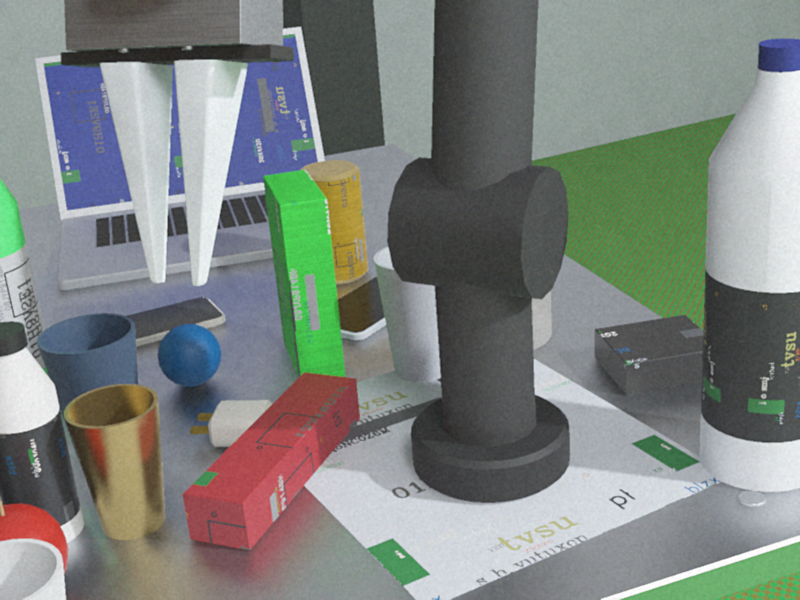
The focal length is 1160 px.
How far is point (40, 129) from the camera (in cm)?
329.7
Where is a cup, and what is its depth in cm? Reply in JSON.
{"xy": [121, 457], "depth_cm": 80.0}
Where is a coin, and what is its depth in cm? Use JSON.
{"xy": [752, 498], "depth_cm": 81.9}
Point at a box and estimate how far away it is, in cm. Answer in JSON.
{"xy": [271, 461], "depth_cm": 84.2}
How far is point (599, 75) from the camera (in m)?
4.139
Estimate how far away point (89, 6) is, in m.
0.503
